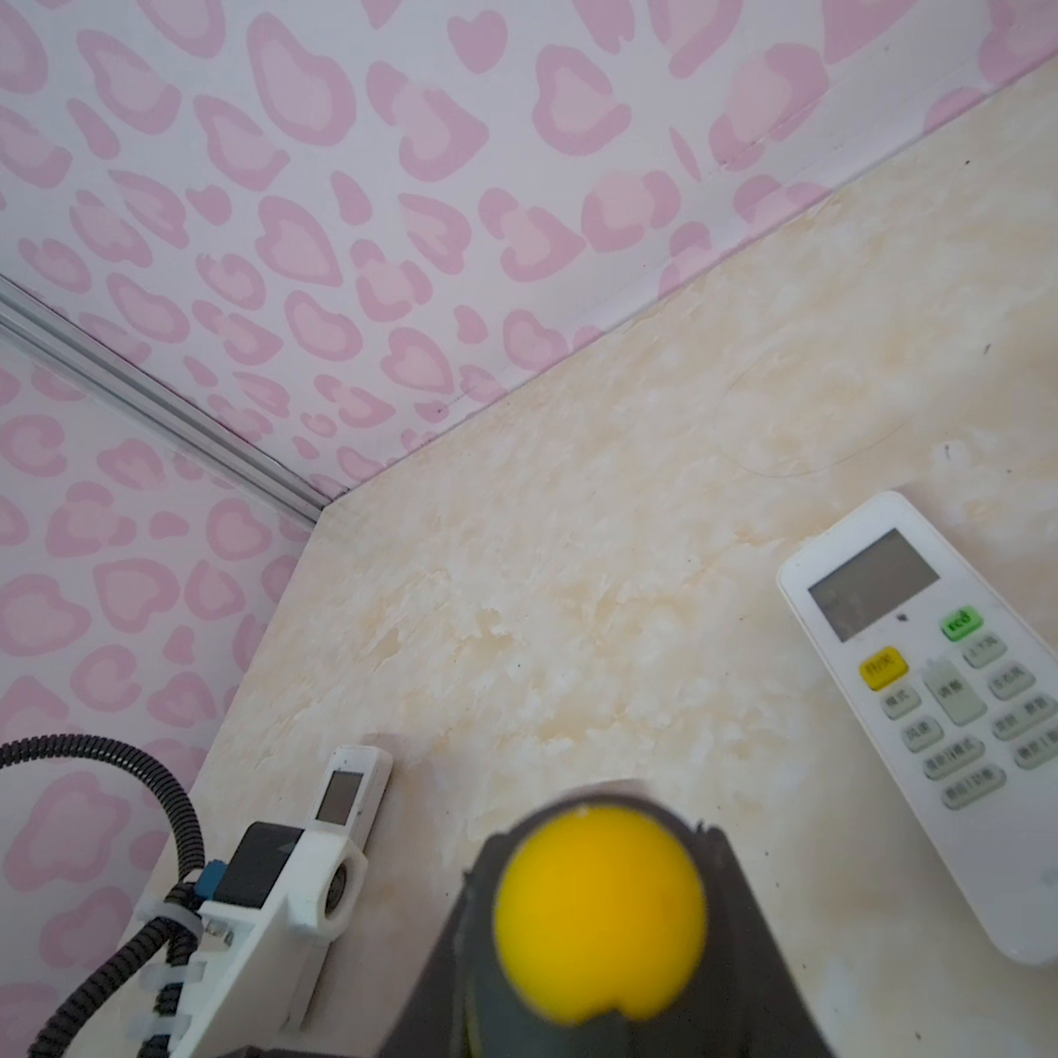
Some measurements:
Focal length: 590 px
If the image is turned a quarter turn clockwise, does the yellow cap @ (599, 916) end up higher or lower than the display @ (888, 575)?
higher
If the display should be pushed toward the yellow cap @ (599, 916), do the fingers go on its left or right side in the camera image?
right
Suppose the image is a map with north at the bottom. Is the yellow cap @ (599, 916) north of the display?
yes
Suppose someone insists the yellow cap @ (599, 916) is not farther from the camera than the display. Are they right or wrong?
right
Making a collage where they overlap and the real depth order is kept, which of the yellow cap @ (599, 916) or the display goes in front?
the yellow cap
